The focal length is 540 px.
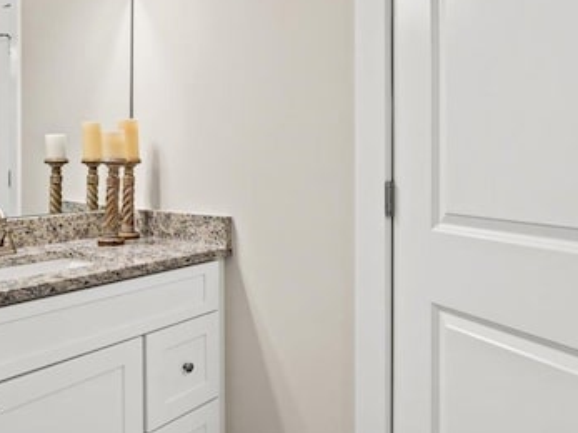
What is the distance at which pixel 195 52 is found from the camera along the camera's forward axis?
1860 mm

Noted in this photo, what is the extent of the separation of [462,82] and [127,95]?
4.55 ft

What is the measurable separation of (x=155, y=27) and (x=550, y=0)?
1.46 meters

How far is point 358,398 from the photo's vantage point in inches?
57.9

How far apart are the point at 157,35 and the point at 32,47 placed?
0.44 m

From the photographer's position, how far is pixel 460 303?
1200 mm

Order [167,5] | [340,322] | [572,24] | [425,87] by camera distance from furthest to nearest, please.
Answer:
1. [167,5]
2. [340,322]
3. [425,87]
4. [572,24]

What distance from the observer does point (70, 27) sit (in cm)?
197

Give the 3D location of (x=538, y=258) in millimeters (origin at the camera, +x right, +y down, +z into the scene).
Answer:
(480, 79, 1046)

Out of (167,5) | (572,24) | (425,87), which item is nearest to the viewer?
(572,24)

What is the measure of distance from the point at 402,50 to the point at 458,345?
2.28ft

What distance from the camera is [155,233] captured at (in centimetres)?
201

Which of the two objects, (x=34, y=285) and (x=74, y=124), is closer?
(x=34, y=285)

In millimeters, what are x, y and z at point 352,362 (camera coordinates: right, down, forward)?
(176, 401, 1533)

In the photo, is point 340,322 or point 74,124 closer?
point 340,322

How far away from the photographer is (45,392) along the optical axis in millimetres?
1352

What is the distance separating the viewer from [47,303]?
1.34 meters

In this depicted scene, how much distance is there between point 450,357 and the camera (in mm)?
1245

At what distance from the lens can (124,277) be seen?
149 cm

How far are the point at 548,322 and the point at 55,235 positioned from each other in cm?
160

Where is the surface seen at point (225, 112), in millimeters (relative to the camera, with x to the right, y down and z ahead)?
(-214, -353, 1782)

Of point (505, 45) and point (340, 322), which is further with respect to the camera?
point (340, 322)

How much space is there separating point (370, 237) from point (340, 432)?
0.59m
